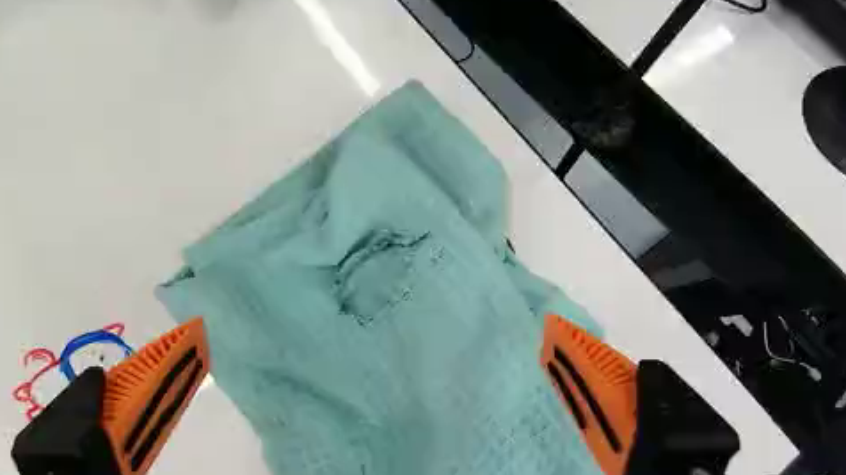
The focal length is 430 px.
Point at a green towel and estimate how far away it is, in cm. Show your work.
Location: (413, 449)
Edge pixels: (268, 471), (561, 292)
Size in pixels = sqrt((561 - 268)^2 + (471 - 292)^2) = 343 px
Real size ≈ 18.1 cm
Depth = focal length * real size / size in pixels = 430 * 18.1 / 343 = 22.7 cm
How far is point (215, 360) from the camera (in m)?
0.230
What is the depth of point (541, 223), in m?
0.261
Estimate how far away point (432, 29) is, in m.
0.309
